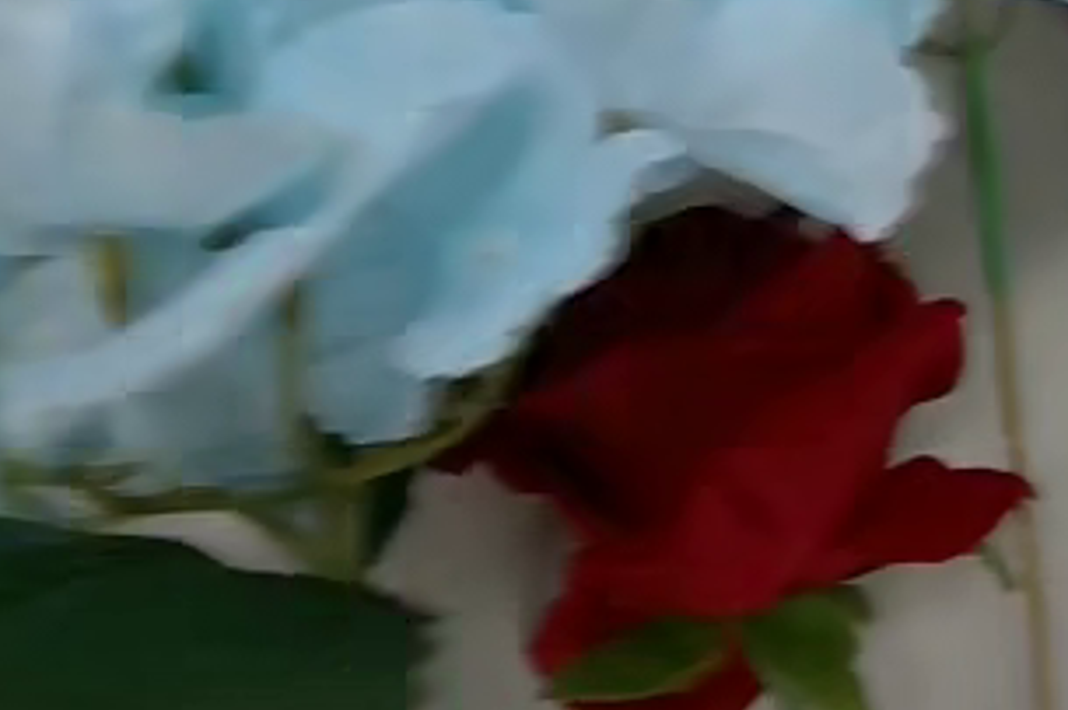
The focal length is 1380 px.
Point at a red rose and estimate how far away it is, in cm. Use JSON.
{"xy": [723, 414], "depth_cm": 20.3}
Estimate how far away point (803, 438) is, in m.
0.200
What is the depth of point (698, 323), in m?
0.211
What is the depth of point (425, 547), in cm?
24.8
